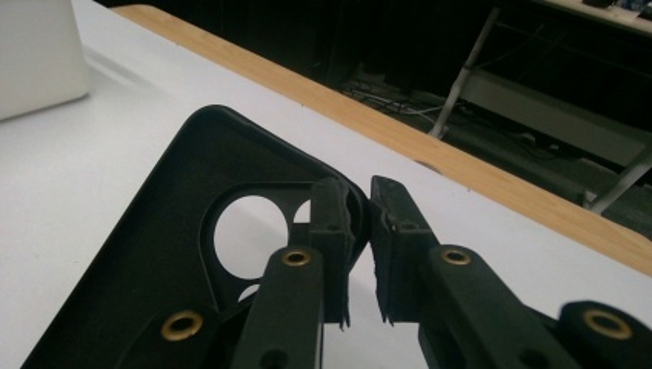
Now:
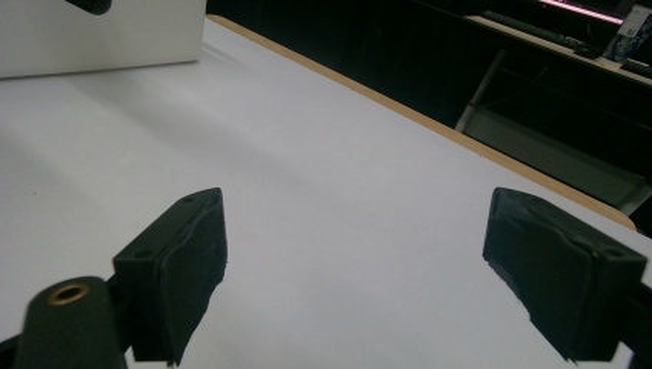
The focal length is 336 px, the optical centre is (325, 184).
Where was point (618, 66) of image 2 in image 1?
[635, 15]
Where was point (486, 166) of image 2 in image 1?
[476, 207]
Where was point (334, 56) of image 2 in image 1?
[310, 25]
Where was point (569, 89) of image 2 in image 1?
[574, 42]
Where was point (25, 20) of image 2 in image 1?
out of view
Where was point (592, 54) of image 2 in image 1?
[603, 3]
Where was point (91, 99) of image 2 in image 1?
out of view
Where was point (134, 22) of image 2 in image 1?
out of view
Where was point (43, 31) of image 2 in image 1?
out of view
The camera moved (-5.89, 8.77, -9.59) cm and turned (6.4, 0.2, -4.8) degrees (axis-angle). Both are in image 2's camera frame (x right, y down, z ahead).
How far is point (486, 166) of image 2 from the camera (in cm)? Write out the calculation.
Match in image 1: (476, 207)
Lens distortion: small
Corrected for the turn = (476, 207) rotated by (-6.4, -0.2, 4.8) degrees = (473, 258)
Parallax in y = 258 - 166 = 92 px
Pixels from centre = 258 - 184 = 74 px
Depth = (focal length * move down - pixels from centre * move ahead) / parallax = (336 * 8.77 - 74 * (-9.59)) / 92 = (2946.72 - (-709.66)) / 92 = 3656.38 / 92 = 39.7 cm
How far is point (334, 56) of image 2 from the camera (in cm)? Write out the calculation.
Match in image 1: (310, 25)
Lens distortion: small
Corrected for the turn = (310, 25) rotated by (-6.4, -0.2, 4.8) degrees = (321, 68)
Parallax in x = 321 - 334 = -13 px
Pixels from centre = 321 - 325 = -4 px
Depth = (focal length * move right - pixels from centre * move ahead) / parallax = (336 * (-5.89) - (-4) * (-9.59)) / (-13) = (-1979.04 - 38.36) / (-13) = -2017.4 / (-13) = 155.2 cm
